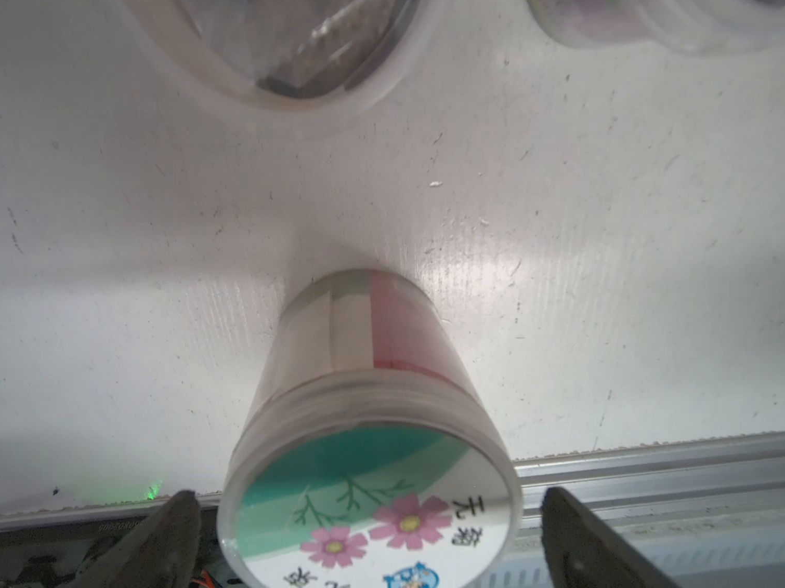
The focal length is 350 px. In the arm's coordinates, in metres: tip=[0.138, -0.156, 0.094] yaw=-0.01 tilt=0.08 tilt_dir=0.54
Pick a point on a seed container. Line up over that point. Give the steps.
Seed container: pixel (368, 451)
Where the gripper would land: (350, 493)
Offset right in the image ~ 0.005 m
Offset up in the image ~ 0.020 m
Image right, in the arm's axes = (cos(yaw), sin(yaw)) = (cos(-0.01), sin(-0.01)) = (1.000, -0.010)
Image up, in the arm's axes = (-sin(yaw), cos(yaw)) = (0.010, 1.000)
Move = offset right * image right + offset up * image up = 0.005 * (1.000, -0.010) + 0.020 * (0.010, 1.000) = (0.005, 0.020) m
Goal = tip + move = (0.138, -0.156) + (0.005, 0.020) = (0.143, -0.136) m
Length of the move = sqrt(0.005**2 + 0.020**2) = 0.021 m
Lined up to begin with (within 0.02 m)? 0.021 >= 0.02, so no
